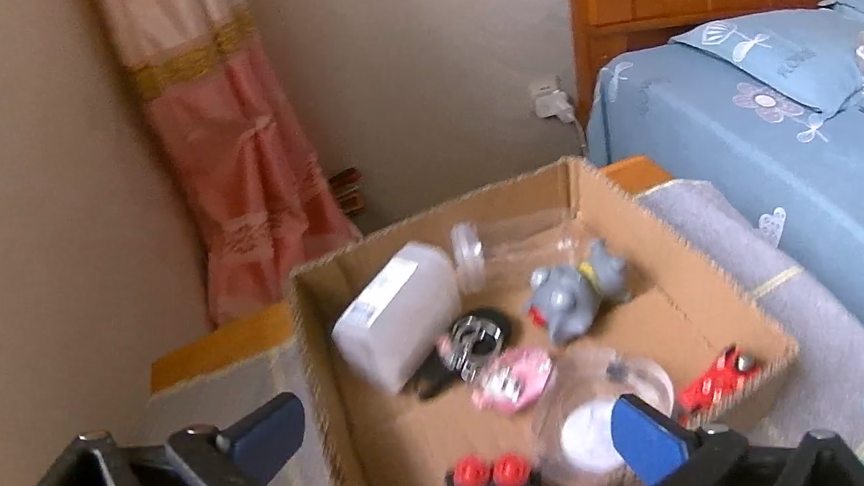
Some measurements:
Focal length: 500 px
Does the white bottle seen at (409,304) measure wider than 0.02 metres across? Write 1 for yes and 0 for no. 1
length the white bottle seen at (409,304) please 0.098 metres
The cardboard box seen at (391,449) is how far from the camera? 0.301 metres
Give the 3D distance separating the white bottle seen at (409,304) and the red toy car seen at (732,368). 0.198 metres
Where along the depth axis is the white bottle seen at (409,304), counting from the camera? 0.315 metres
